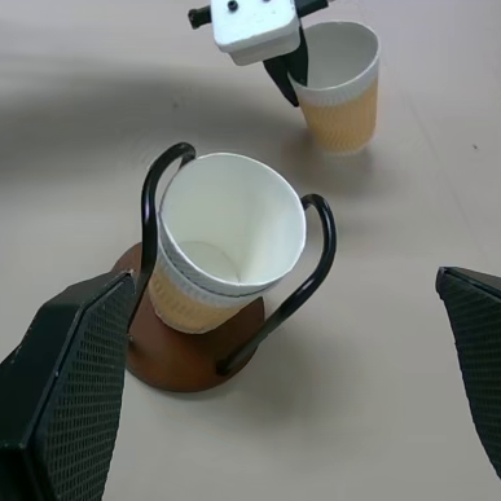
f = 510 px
Question: Say the depth of the paper cup at pixel column 338, row 95.
Answer: As far as I can tell, the paper cup at pixel column 338, row 95 is 369mm from the camera.

Question: Jaw opening for the paper cup at pixel column 338, row 95?
Answer: The physical width of the paper cup at pixel column 338, row 95 comes out to 63mm.

Question: Please estimate the real-world length of the paper cup at pixel column 338, row 95, taking its longest visible dimension.
Answer: Tip to tip, the paper cup at pixel column 338, row 95 measures about 103mm.

